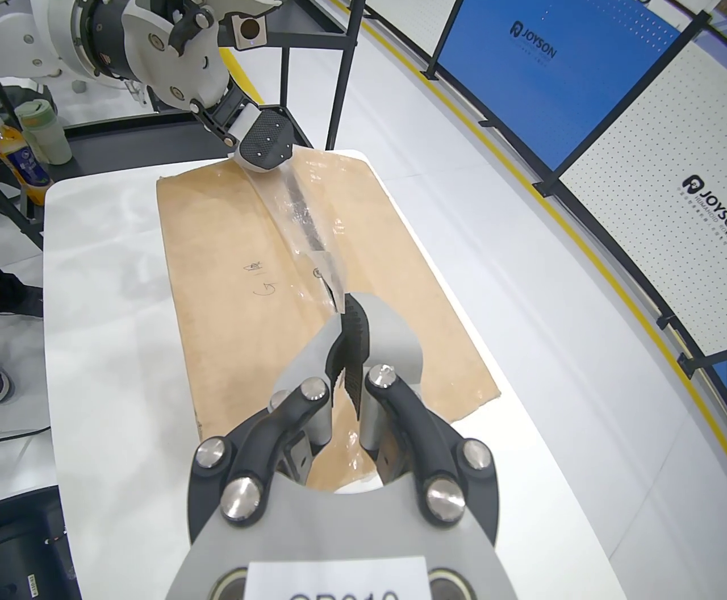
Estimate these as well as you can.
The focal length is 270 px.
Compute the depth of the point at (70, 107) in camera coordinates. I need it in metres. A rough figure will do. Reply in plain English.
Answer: From the viewpoint of this photo, the point at (70, 107) is 1.13 m away.
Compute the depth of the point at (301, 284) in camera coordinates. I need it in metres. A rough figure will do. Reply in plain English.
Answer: From the viewpoint of this photo, the point at (301, 284) is 0.24 m away.
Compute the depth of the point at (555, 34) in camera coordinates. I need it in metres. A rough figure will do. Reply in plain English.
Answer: From the viewpoint of this photo, the point at (555, 34) is 1.46 m away.
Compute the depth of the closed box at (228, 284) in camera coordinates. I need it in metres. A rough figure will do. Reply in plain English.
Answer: From the viewpoint of this photo, the closed box at (228, 284) is 0.23 m away.
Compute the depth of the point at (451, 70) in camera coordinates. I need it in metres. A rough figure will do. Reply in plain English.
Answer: From the viewpoint of this photo, the point at (451, 70) is 2.08 m away.
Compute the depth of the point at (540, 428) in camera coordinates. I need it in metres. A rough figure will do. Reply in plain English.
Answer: From the viewpoint of this photo, the point at (540, 428) is 1.08 m away.
